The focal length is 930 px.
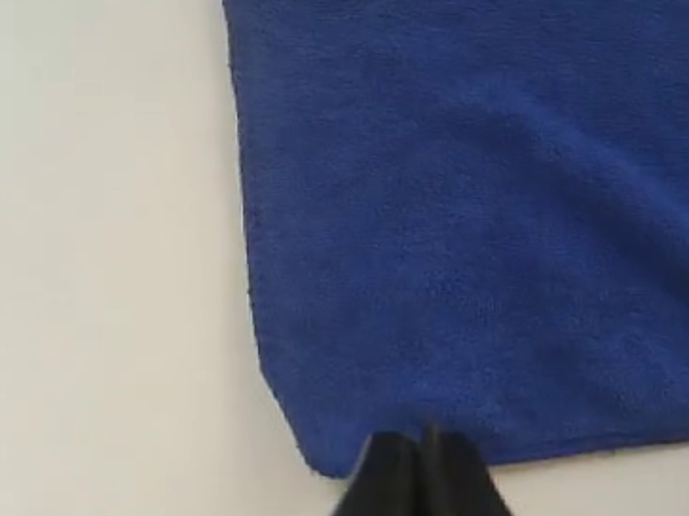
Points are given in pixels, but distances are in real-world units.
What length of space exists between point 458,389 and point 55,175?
0.495ft

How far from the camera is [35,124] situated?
1.063 feet

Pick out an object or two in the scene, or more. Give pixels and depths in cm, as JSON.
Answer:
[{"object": "towel", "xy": [615, 124], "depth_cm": 32.4}]

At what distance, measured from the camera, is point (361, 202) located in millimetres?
313

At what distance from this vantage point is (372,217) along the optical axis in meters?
0.31

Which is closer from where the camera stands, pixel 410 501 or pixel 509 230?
pixel 410 501

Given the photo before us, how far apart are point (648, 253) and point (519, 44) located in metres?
0.09

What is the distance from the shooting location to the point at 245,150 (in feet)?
1.06

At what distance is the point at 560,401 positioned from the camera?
0.30m

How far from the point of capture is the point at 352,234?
309 mm

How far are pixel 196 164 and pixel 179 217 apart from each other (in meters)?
0.02

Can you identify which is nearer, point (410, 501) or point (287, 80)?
point (410, 501)

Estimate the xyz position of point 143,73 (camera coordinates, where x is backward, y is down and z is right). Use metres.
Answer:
(-0.331, -0.064, -0.070)

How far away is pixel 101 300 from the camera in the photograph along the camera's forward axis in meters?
0.31

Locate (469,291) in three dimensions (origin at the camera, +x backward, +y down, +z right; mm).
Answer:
(-304, 11, 41)

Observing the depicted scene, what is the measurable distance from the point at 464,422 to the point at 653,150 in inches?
4.62

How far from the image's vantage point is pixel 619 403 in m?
0.30
